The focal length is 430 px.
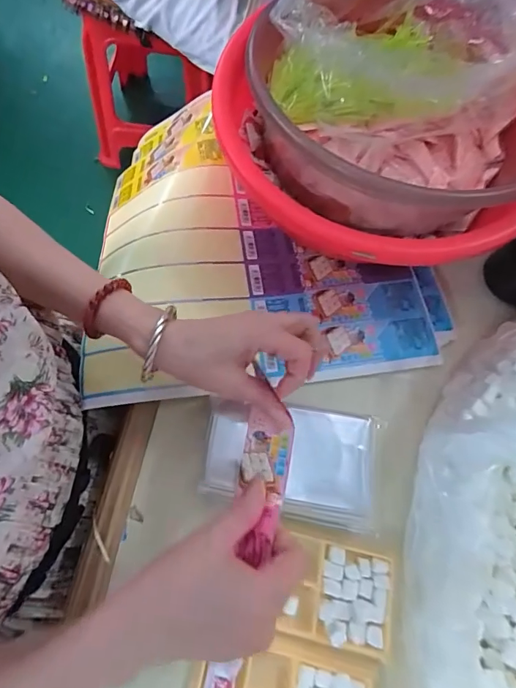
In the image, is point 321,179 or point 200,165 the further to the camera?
point 200,165

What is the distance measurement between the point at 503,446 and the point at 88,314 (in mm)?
312

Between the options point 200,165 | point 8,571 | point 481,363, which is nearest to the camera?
point 8,571

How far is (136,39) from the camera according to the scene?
79.2 centimetres

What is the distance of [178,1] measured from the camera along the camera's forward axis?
0.652 meters

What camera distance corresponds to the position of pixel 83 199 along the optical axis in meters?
1.245

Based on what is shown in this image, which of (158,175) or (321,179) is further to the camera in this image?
(158,175)

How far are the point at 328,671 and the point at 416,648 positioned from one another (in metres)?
0.069

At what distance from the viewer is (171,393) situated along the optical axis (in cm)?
40.0

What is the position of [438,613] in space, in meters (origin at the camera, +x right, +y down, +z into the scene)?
(0.121, 0.179, 0.351)

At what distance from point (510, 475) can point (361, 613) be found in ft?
0.527

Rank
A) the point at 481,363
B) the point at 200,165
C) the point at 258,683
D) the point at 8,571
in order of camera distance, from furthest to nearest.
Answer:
1. the point at 200,165
2. the point at 481,363
3. the point at 258,683
4. the point at 8,571

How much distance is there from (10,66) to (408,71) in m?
1.433

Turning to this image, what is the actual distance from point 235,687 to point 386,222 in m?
0.394

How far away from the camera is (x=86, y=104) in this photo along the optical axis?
1.206 metres

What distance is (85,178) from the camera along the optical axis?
1.258m

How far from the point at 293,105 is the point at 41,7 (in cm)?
177.0

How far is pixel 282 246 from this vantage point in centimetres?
46.4

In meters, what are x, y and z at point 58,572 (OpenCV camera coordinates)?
(-0.178, 0.191, 0.396)

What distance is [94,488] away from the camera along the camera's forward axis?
412mm

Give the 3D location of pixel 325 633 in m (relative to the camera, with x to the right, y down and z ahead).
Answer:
(0.047, 0.215, 0.384)

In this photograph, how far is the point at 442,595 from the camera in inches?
13.74

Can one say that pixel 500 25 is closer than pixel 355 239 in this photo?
No
